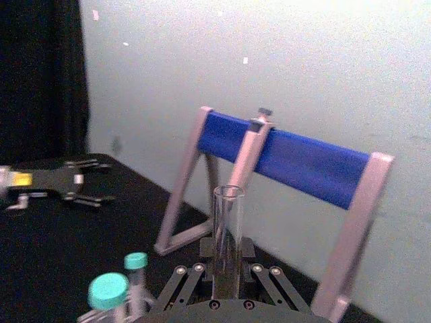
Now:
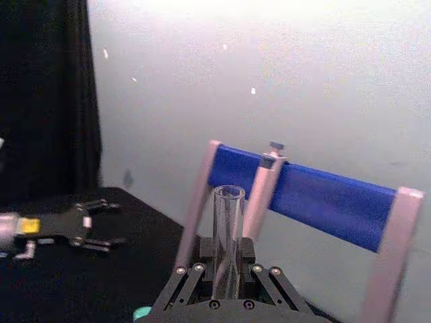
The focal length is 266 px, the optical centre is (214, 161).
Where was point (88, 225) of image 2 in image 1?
[80, 181]
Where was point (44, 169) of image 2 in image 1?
[29, 133]
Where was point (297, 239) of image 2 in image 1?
[278, 204]
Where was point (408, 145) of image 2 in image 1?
[386, 117]
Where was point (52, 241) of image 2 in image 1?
[44, 194]
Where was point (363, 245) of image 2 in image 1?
[336, 203]
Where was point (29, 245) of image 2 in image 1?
[21, 198]
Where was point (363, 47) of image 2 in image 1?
[354, 21]
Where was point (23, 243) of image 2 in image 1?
[16, 196]
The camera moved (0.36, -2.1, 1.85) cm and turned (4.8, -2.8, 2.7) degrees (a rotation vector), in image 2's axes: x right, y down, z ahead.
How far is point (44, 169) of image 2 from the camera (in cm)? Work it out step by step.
In image 1: (29, 133)
Lens distortion: small
Without the rotation = (29, 133) rotated by (-4.8, 2.8, -2.7) degrees = (48, 164)
Disparity in y = 164 - 169 = -5 px, too small to triangulate
Depth ≈ 92.8 cm
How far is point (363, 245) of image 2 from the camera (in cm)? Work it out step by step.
In image 1: (336, 203)
Lens distortion: small
Without the rotation = (336, 203) rotated by (-4.8, 2.8, -2.7) degrees = (357, 221)
Disparity in y = 221 - 245 = -24 px
Pixels from centre = 221 - 161 = 60 px
Depth = (focal length * move down - pixels from centre * move ahead) / disparity = (266 * (-2.1) - 60 * 1.85) / (-24) = (-558.6 - 111) / (-24) = -669.6 / (-24) = 27.9 cm
